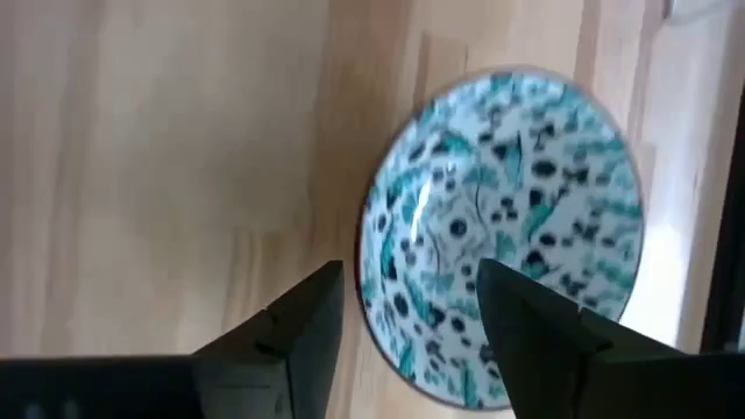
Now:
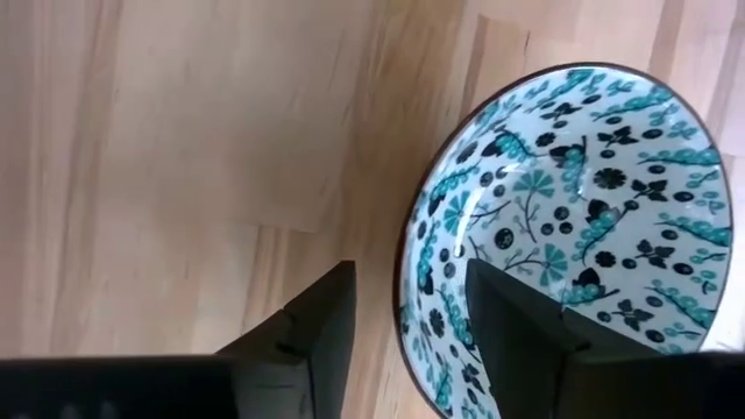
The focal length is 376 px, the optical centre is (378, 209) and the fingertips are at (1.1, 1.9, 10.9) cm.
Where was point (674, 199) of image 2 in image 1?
[595, 184]
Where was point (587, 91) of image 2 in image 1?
[511, 94]
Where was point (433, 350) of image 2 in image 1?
[397, 327]
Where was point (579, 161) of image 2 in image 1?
[517, 154]
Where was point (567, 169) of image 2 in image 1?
[508, 162]
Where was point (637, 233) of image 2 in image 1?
[570, 215]
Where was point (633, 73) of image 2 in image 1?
[551, 77]
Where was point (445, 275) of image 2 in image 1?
[407, 263]
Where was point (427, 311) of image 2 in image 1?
[391, 294]
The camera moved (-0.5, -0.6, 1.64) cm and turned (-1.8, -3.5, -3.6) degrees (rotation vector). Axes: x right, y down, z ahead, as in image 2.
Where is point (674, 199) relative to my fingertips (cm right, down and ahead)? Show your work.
In image 1: (595, 184)
Lens distortion: small
With the camera's turn undone = (595, 184) rotated by (1.8, 3.5, 3.6) degrees = (629, 186)
Disparity in x = 629 - 674 = -45 px
Pixels from centre = 629 - 378 = 251 px
Depth = (focal length * move right - pixels from centre * move ahead) / disparity = (376 * (-0.5) - 251 * 1.64) / (-45) = (-188 - 411.64) / (-45) = -599.64 / (-45) = 13.3 cm
Right of the camera = (x - centre x) * depth / focal length = (674 - 378) * 13.3 / 376 = 10.5 cm
Down from the camera = (y - centre y) * depth / focal length = (199 - 209) * 13.3 / 376 = -0.4 cm
Offset = (right, down, depth) - fingertips = (10.5, -0.4, 13.3) - (1.1, 1.9, 10.9) = (9.4, -2.3, 2.4) cm
Would closing now pinch that exact spot? no
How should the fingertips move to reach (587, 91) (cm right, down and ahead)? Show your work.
In image 1: (511, 94)
Lens distortion: small
With the camera's turn undone = (511, 94) rotated by (1.8, 3.5, 3.6) degrees = (547, 88)
Disparity in x = 547 - 587 = -40 px
Pixels from centre = 547 - 378 = 169 px
Depth = (focal length * move right - pixels from centre * move ahead) / disparity = (376 * (-0.5) - 169 * 1.64) / (-40) = (-188 - 277.16) / (-40) = -465.16 / (-40) = 11.6 cm
Right of the camera = (x - centre x) * depth / focal length = (587 - 378) * 11.6 / 376 = 6.4 cm
Down from the camera = (y - centre y) * depth / focal length = (91 - 209) * 11.6 / 376 = -3.6 cm
Offset = (right, down, depth) - fingertips = (6.4, -3.6, 11.6) - (1.1, 1.9, 10.9) = (5.3, -5.5, 0.7) cm
Would closing now pinch that exact spot? no
